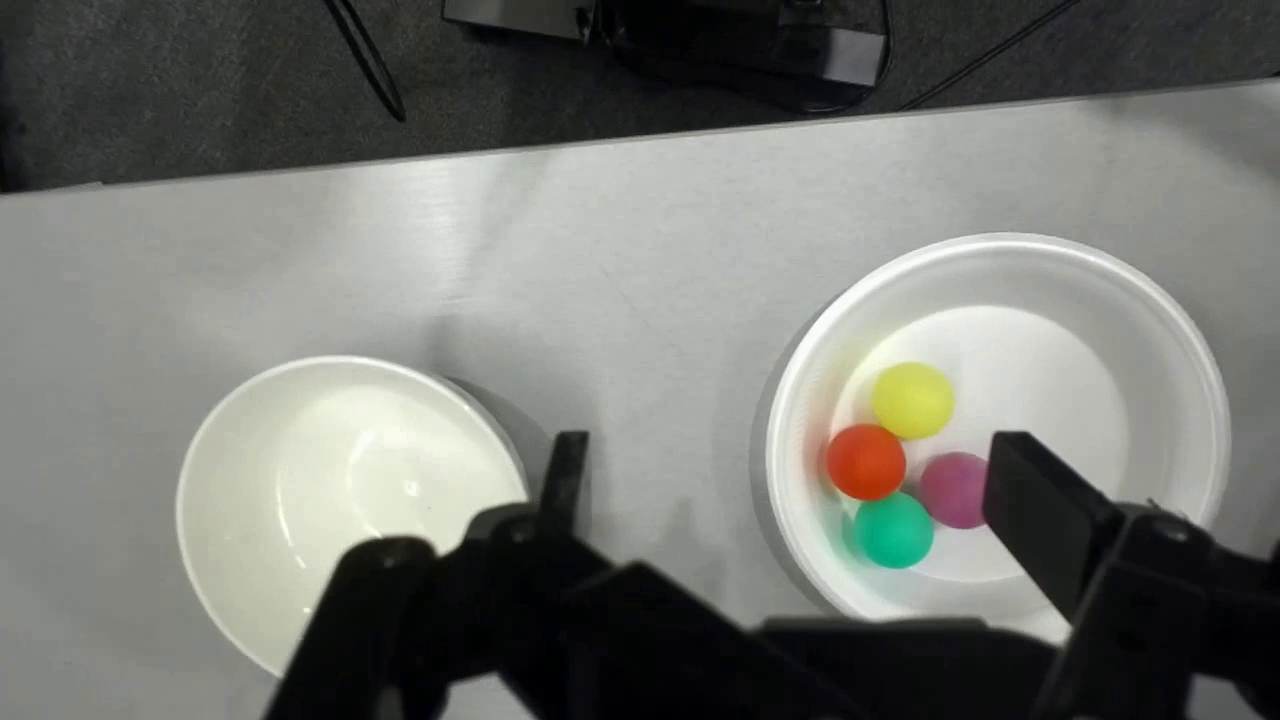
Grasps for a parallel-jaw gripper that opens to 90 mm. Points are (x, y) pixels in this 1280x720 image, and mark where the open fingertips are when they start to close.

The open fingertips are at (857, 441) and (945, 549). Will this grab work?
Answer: No

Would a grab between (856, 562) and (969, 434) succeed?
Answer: Yes

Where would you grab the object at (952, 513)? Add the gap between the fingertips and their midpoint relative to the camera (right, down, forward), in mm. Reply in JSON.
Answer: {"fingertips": [[818, 483], [972, 455]], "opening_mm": 79, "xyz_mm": [131, 55, 381]}

